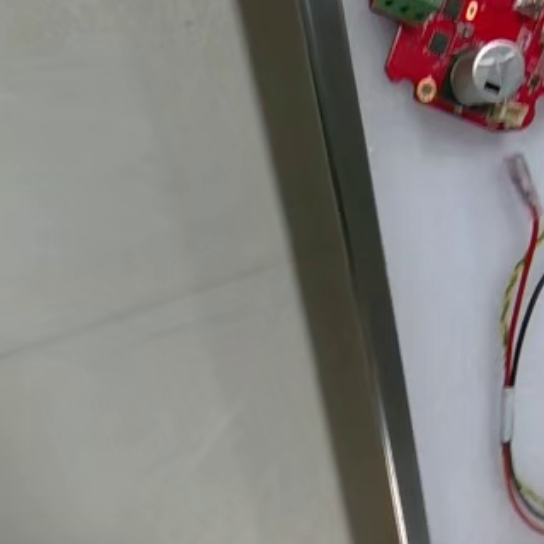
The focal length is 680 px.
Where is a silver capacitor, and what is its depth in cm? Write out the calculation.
Location: (493, 74)
Opposite edges: (479, 47), (497, 102)
Apparent size = sqrt((497 - 479)^2 + (102 - 47)^2) = 58 px
True size ≈ 1.6 cm
Distance from the camera = focal length * true size / apparent size = 680 * 1.6 / 58 = 18.8 cm
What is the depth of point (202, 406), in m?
0.232
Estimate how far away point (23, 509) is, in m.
0.223
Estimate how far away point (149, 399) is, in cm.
22.5
